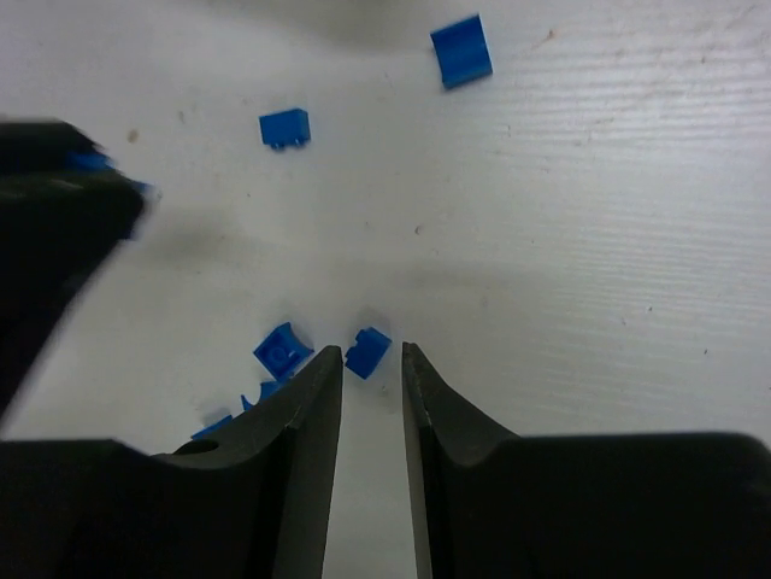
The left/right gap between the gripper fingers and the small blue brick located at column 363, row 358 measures 0.4 cm left.
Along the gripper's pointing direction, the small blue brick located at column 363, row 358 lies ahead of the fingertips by 1.2 cm.
